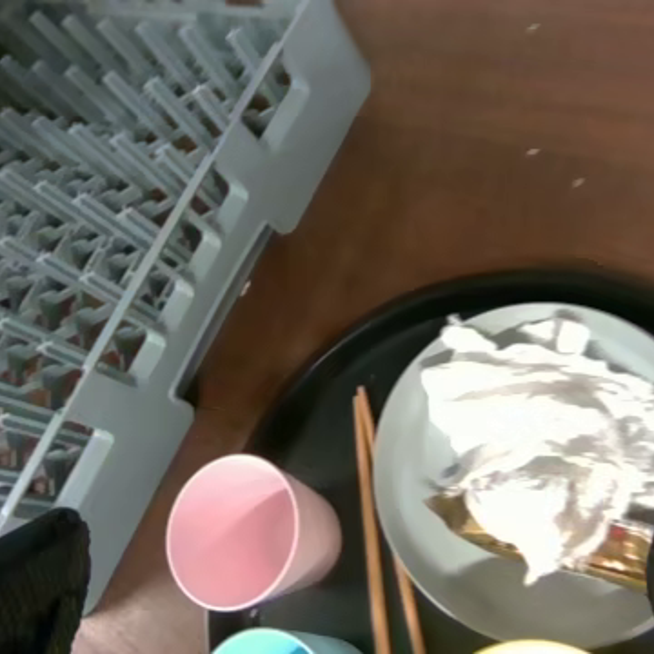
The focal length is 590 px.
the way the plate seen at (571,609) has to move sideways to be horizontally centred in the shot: left.
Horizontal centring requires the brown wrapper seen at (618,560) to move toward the left.
